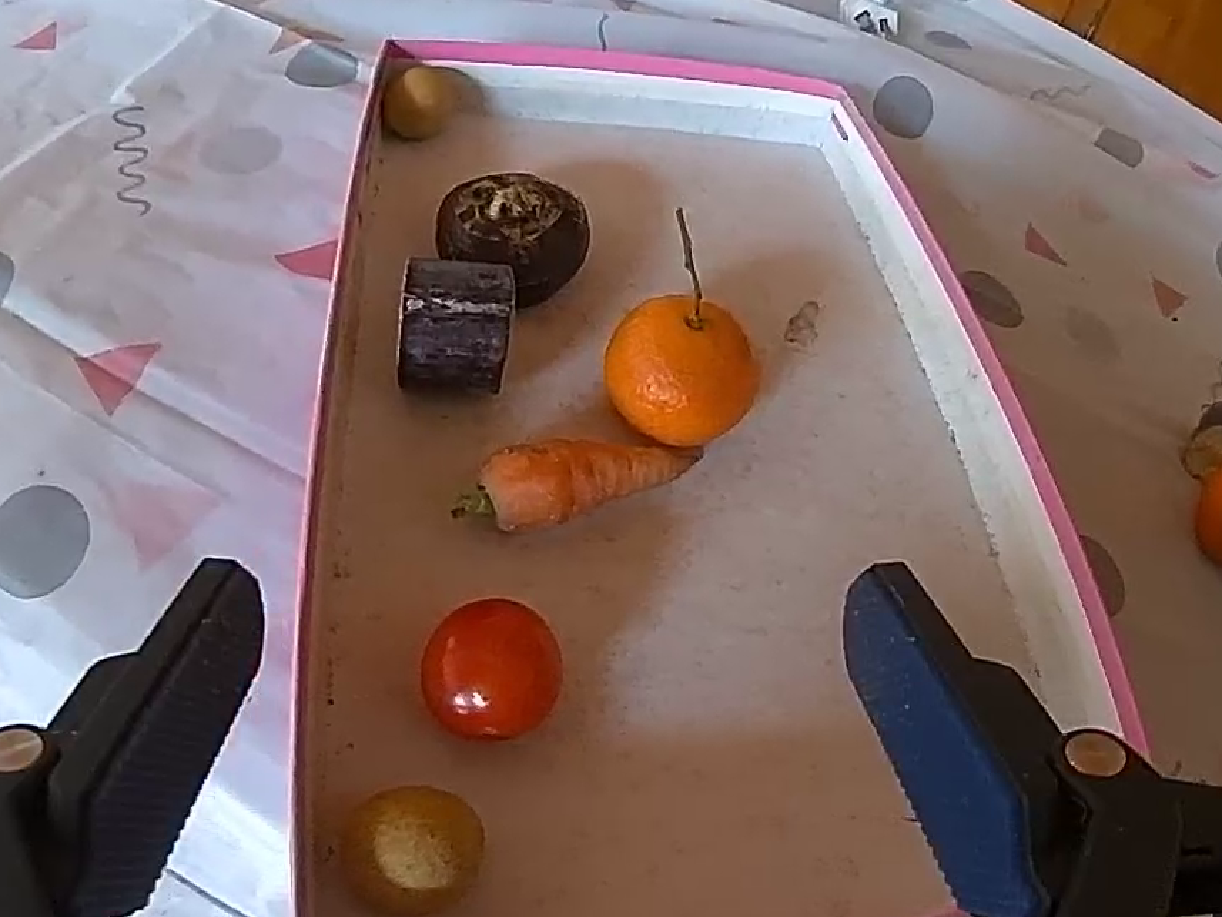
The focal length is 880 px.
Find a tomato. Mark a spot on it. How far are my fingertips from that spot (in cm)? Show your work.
Where the fingertips would meet: at (549, 558), depth ≈ 13.1 cm
Tomato: at (489, 665), depth ≈ 16.5 cm
Ahead = object depth - fingertip depth = 16.5 - 13.1 = 3.4 cm
Right of the fingertips ≈ -1.2 cm
Down from the fingertips ≈ 3.2 cm
Distance = √(ahead² + right² + down²) = √(3.4² + (-1.2)² + 3.2²) = 4.8 cm
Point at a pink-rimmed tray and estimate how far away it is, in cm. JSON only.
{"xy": [703, 806], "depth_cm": 17.1}
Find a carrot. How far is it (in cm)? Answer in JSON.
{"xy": [529, 484], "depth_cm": 20.1}
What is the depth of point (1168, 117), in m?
0.45
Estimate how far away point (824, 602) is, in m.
0.21
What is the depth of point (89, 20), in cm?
36.3
